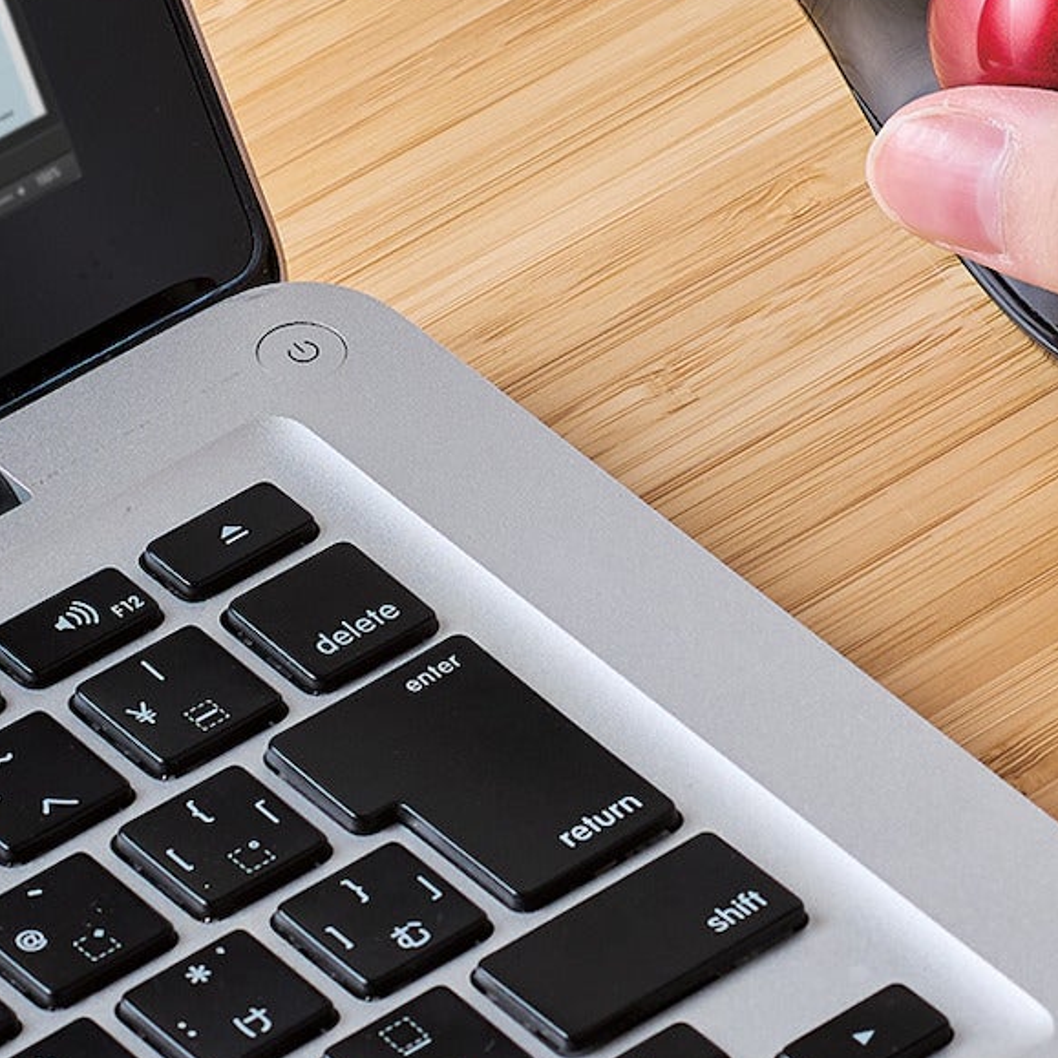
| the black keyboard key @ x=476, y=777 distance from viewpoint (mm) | 554 |
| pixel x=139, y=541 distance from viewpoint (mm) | 577 |
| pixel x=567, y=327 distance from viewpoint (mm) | 640 |
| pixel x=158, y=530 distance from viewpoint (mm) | 578 |
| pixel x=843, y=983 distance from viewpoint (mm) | 543 |
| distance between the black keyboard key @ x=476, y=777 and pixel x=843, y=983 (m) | 0.04 |
